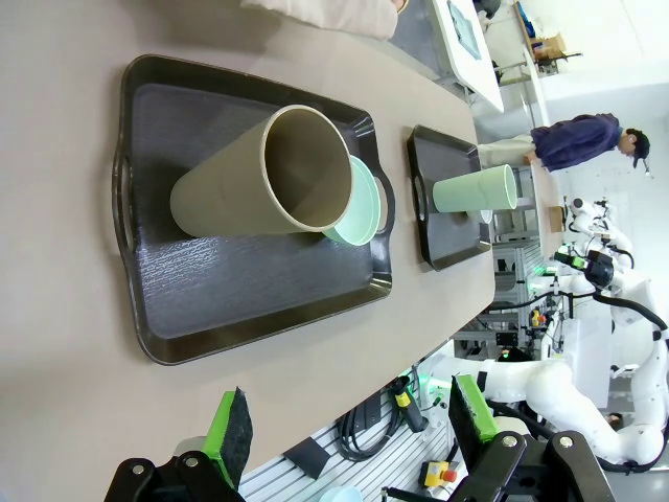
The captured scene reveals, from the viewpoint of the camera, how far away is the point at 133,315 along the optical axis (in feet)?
0.933

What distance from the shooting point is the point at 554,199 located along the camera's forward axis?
2.496 metres

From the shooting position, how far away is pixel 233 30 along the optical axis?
398 mm

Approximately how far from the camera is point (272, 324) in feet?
1.327

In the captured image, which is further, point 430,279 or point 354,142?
point 430,279

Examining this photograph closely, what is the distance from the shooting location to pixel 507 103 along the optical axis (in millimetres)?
3550

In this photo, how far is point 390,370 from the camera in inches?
24.12

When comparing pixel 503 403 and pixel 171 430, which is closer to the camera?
pixel 171 430

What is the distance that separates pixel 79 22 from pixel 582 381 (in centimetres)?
277.1

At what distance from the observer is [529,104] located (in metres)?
3.385

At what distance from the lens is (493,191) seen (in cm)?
66.0

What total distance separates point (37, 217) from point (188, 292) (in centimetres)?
16.1

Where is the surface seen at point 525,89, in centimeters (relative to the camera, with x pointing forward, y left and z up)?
(337.8, -203.0, 176.8)

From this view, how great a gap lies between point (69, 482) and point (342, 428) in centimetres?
56.6

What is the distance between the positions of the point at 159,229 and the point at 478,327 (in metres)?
2.755

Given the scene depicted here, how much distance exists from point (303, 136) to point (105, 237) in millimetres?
190

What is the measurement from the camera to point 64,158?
0.842 feet

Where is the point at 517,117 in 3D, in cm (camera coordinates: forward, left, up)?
(348.7, -194.9, 146.7)

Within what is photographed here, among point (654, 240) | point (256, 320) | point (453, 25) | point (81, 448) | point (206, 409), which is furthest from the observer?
point (654, 240)

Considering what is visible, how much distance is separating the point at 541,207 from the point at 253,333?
219.1 centimetres

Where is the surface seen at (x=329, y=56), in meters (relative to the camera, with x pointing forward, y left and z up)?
(0.537, 0.005, 0.312)

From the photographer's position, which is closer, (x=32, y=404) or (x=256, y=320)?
(x=32, y=404)

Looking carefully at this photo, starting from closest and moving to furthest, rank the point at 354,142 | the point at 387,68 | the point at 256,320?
1. the point at 256,320
2. the point at 354,142
3. the point at 387,68
